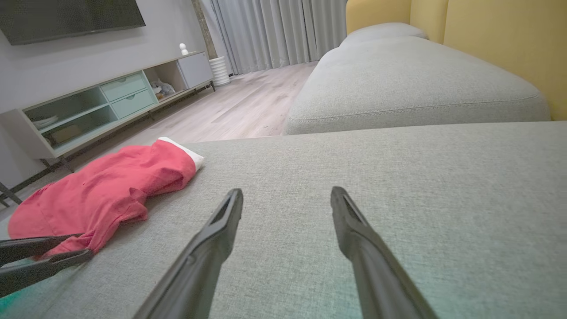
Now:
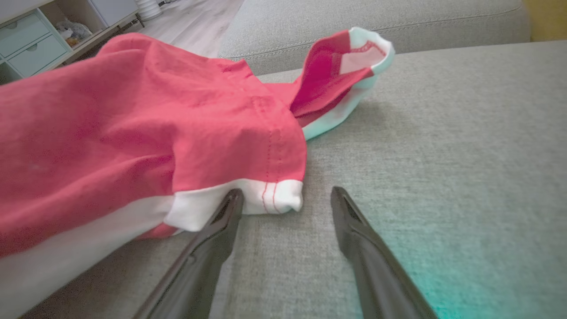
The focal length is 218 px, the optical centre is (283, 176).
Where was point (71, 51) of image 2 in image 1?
[157, 103]
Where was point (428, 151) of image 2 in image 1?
[445, 176]
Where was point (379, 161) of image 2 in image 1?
[415, 179]
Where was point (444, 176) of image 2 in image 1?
[454, 188]
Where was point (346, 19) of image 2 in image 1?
[390, 99]
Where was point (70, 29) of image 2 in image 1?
[160, 87]
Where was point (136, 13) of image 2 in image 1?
[211, 80]
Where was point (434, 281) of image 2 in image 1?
[445, 231]
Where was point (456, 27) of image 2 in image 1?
[481, 109]
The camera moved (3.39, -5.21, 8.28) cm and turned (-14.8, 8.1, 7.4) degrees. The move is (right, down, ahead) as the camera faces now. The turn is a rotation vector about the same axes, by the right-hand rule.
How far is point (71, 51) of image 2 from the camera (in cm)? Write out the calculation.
In image 1: (157, 103)
Lens distortion: too large to triangulate
Depth ≈ 159.7 cm
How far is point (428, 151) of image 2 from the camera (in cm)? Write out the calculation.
In image 1: (445, 176)
Lens distortion: small
With the camera's turn undone = (445, 176) rotated by (14.8, -8.1, -7.4) degrees = (402, 103)
Parallax in y = 103 − 151 = -48 px
Pixels from centre = 103 − 176 = -73 px
Depth = (focal length × move down − pixels from centre × move ahead) / parallax = (218 × (-5.21) − (-73) × 8.28) / (-48) = (-1135.78 − (-604.44)) / (-48) = -531.34 / (-48) = 11.1 cm
